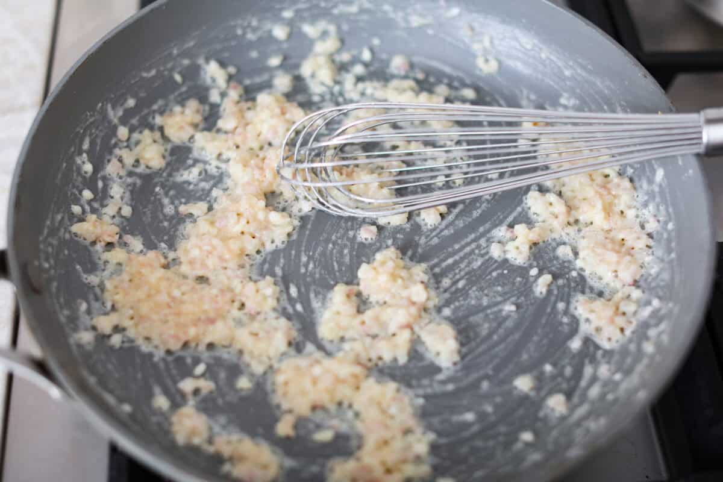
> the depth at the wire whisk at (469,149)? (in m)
0.443
